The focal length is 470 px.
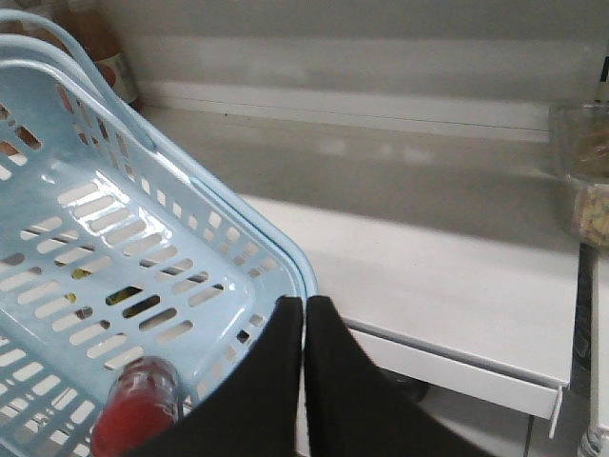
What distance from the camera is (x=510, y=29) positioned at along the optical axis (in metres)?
0.523

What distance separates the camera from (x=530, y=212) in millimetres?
479

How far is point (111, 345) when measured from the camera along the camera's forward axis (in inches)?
13.39

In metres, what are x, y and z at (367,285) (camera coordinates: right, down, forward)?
(0.057, 0.065, 0.425)

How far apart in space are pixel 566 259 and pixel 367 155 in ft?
0.907

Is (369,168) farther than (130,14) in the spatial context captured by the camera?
No

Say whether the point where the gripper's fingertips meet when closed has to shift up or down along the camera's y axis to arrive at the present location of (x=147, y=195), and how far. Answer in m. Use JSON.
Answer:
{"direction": "up", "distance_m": 0.045}

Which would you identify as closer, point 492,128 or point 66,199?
point 66,199

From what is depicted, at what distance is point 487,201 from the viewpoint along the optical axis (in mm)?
504

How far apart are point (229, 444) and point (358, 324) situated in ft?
1.128

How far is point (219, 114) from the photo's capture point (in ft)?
2.673

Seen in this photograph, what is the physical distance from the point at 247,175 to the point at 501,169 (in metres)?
0.316

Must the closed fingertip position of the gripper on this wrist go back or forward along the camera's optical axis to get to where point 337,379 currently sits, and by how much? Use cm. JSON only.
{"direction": "back", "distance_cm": 4.2}

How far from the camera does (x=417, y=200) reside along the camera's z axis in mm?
522

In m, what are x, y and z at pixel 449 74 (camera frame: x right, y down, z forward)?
(0.181, -0.174, 0.586)

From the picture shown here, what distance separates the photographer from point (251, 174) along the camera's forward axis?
62.4 cm

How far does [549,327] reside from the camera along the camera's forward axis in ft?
1.187

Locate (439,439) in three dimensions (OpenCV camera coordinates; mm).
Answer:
(17, 29, 61)

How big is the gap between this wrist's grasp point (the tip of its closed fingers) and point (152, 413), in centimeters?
21.1

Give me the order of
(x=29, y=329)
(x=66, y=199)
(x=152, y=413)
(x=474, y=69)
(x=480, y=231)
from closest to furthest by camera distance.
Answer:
(x=152, y=413) < (x=29, y=329) < (x=66, y=199) < (x=480, y=231) < (x=474, y=69)

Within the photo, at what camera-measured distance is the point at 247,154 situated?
0.674 meters

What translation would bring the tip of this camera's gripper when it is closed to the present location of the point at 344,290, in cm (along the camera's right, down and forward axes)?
(3.6, 4.0, 30.2)

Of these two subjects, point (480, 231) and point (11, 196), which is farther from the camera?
point (480, 231)

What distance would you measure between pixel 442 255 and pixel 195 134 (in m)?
0.467

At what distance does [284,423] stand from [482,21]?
0.567 metres

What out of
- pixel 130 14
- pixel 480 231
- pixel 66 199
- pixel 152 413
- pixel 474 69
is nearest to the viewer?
pixel 152 413

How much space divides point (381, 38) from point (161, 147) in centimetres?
41.3
